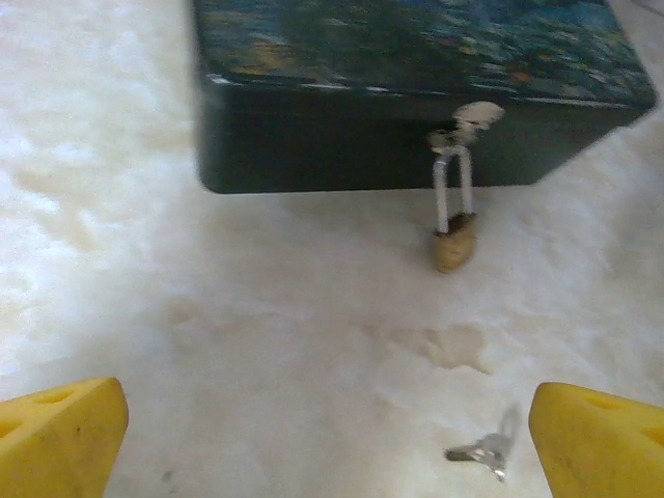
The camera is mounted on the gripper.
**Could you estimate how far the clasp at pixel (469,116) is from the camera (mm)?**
185mm

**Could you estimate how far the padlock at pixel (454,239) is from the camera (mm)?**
224mm

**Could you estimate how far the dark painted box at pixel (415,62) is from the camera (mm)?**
173mm

